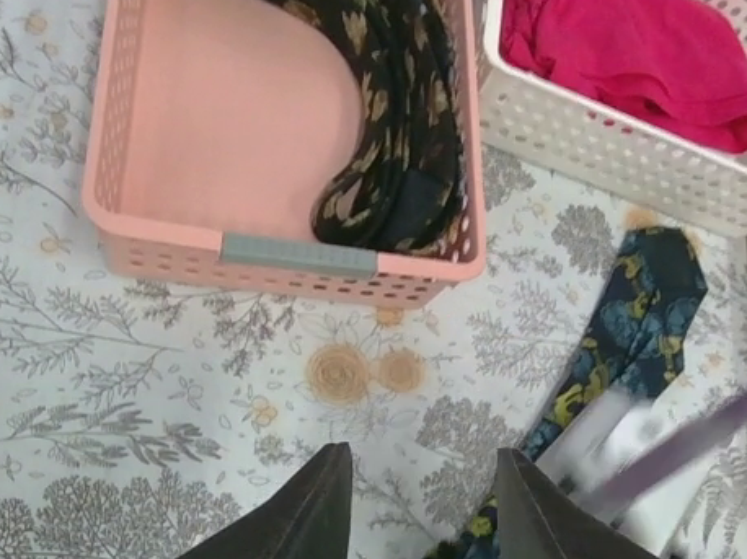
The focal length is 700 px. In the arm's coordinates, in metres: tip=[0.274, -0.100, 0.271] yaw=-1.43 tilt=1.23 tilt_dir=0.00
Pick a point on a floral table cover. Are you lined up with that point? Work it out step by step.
Floral table cover: pixel (23, 414)
Going straight down, the gripper lands at: (259, 554)
Error right in the picture: about -0.127 m
Error up in the picture: about 0.066 m
Picture right, in the arm's axes = (cos(yaw), sin(yaw)) = (cos(-1.43), sin(-1.43)) = (0.140, -0.990)
Picture up, in the arm's axes = (-sin(yaw), cos(yaw)) = (0.990, 0.140)
Move = error right * picture right + error up * picture up = -0.127 * (0.140, -0.990) + 0.066 * (0.990, 0.140) = (0.048, 0.135) m
New position = tip + move = (0.274, -0.100) + (0.048, 0.135) = (0.322, 0.035) m
Distance to move = sqrt(0.048^2 + 0.135^2) = 0.143 m
Lined up (within 0.02 m)? 0.143 >= 0.02, so no
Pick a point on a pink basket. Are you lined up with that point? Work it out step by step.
Pink basket: pixel (224, 101)
Going straight down, the gripper lands at: (259, 554)
Error right in the picture: about -0.047 m
Error up in the picture: about 0.285 m
Picture right, in the arm's axes = (cos(yaw), sin(yaw)) = (cos(-1.43), sin(-1.43)) = (0.140, -0.990)
Picture up, in the arm's axes = (-sin(yaw), cos(yaw)) = (0.990, 0.140)
Move = error right * picture right + error up * picture up = -0.047 * (0.140, -0.990) + 0.285 * (0.990, 0.140) = (0.276, 0.086) m
New position = tip + move = (0.274, -0.100) + (0.276, 0.086) = (0.550, -0.014) m
Distance to move = sqrt(0.276^2 + 0.086^2) = 0.289 m
Lined up (within 0.02 m)? 0.289 >= 0.02, so no
